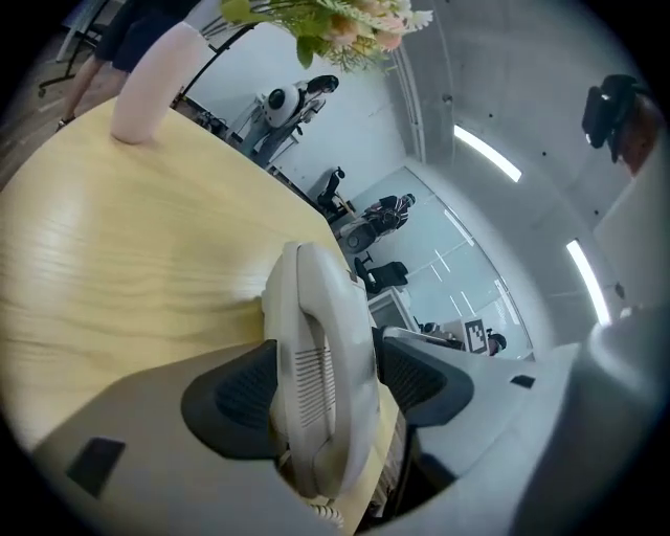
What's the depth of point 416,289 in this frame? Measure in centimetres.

about 261.6 centimetres

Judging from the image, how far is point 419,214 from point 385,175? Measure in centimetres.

about 143.5 centimetres

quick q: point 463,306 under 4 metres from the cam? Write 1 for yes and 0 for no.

1

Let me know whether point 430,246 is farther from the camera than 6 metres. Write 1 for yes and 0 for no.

0

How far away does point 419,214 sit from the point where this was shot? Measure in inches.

about 113.3 inches

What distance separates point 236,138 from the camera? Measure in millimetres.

about 1931 millimetres

